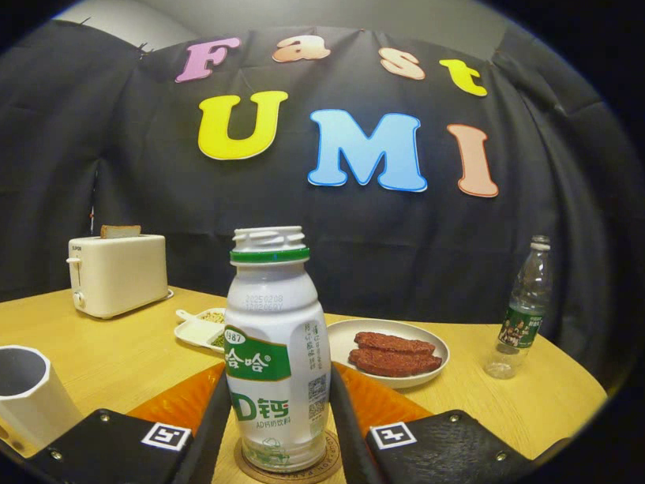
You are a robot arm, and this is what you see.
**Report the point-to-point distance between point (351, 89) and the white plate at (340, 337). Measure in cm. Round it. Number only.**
79

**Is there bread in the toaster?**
Yes, a slice is sticking out.

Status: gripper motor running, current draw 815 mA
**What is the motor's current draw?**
815 mA

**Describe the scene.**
A gripper with two fingers is positioned around a white drink bottle on a light wooden table. Around it are a cream toaster, a mug, a small white dish, a plate of reddish-brown sausages and a clear plastic bottle. Behind the table, a black curtain carries colorful letters spelling "Fast UMI".

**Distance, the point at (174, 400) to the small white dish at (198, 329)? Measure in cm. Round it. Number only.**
30

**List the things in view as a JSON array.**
["toaster", "slice of bread", "mug", "small white dish", "white drink bottle", "coaster", "plate with sausages", "clear plastic bottle", "table", "black curtain", "colorful letters", "gripper"]

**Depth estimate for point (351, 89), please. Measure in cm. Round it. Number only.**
69

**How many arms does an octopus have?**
Eight arms.

